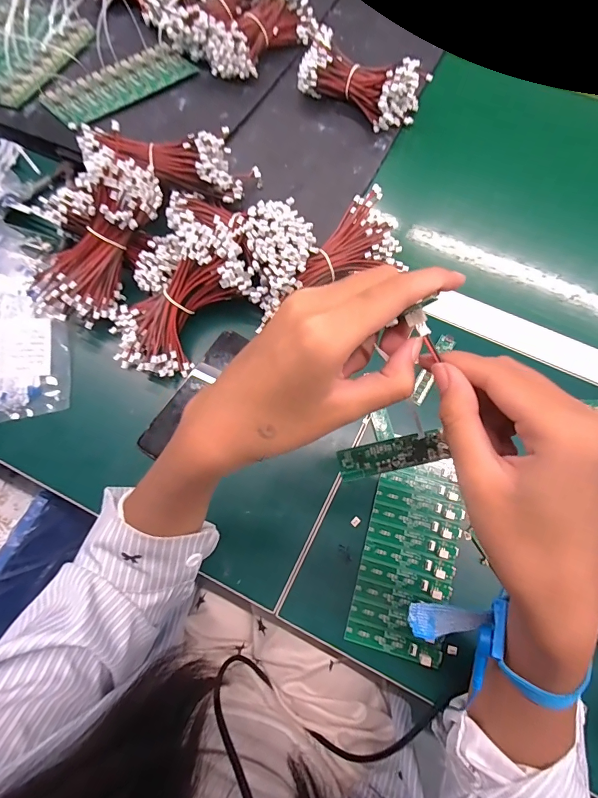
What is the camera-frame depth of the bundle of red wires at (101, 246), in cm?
40.8
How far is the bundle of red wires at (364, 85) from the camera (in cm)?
51.9
